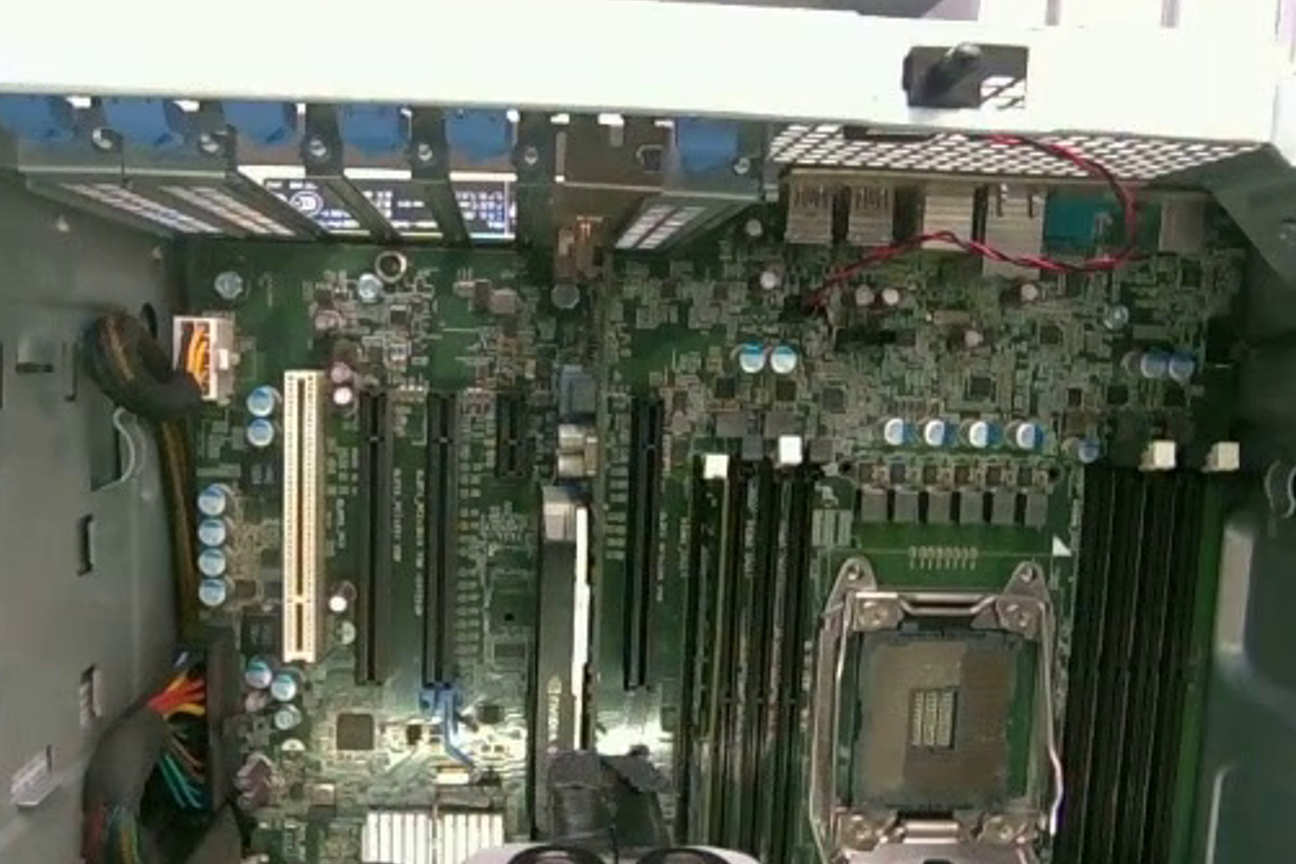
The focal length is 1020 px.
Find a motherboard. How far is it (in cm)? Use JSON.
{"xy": [743, 513], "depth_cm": 31.1}
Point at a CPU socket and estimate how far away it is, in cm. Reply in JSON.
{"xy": [932, 733], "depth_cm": 32.3}
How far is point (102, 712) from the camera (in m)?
0.26
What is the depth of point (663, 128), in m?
0.19
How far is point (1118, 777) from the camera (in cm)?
32.8
